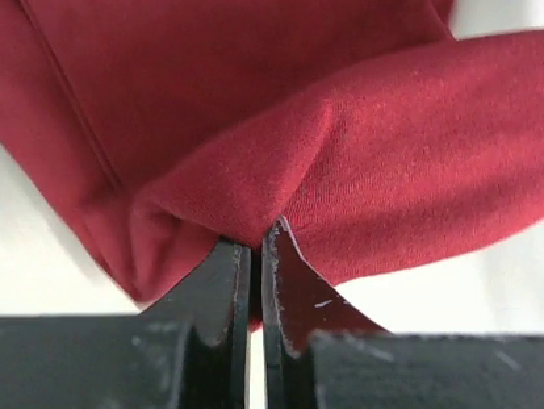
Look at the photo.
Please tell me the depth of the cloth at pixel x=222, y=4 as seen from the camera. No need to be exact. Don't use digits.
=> Twenty-two centimetres
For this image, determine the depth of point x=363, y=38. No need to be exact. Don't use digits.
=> Twenty-six centimetres
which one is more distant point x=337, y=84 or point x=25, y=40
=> Point x=25, y=40
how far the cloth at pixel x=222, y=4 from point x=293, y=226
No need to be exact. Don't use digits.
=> Twelve centimetres
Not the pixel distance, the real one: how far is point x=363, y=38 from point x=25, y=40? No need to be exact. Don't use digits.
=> Sixteen centimetres
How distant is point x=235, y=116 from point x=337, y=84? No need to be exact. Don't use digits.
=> Nine centimetres
